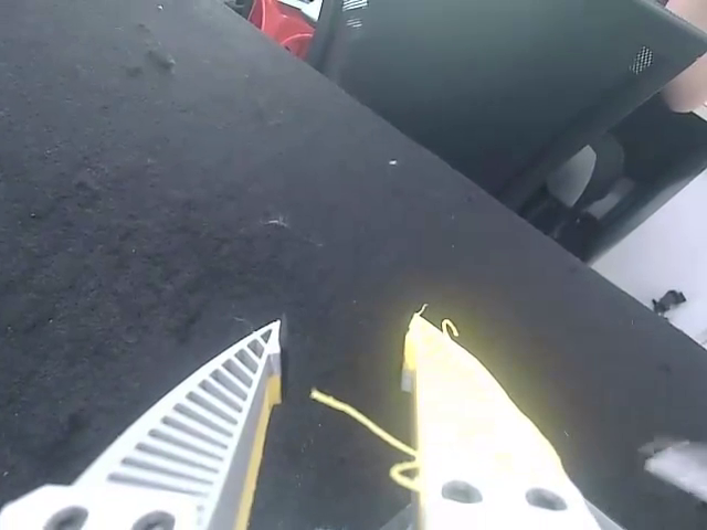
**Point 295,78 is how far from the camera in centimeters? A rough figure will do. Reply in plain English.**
Close to 47cm.

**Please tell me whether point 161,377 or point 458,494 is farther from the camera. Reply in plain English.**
Point 161,377 lies farther out.

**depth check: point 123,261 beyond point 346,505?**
yes

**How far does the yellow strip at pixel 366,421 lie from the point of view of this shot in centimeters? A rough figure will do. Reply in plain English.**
27cm.

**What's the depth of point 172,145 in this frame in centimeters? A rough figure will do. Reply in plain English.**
Approximately 35cm.

